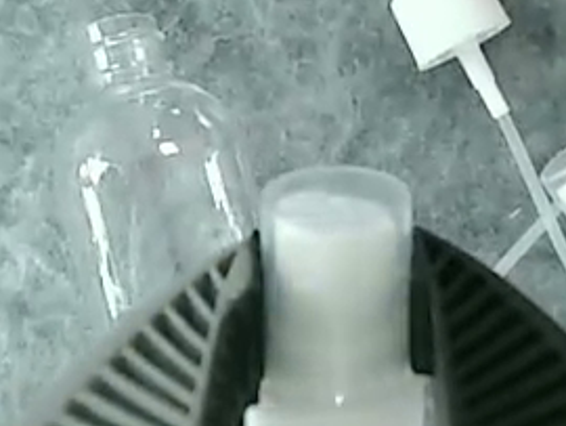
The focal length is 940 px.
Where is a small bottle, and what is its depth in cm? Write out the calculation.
Pixel: (154, 158)
Edge pixels: (63, 195), (216, 100)
Size in the image = √((216 − 63)² + (195 − 100)²) = 180 px
Actual size ≈ 4.2 cm
Depth = focal length × actual size ÷ size in the image = 940 × 4.2 ÷ 180 = 21.9 cm
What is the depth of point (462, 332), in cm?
11.1
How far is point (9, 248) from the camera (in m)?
0.223
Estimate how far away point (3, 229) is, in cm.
22.3
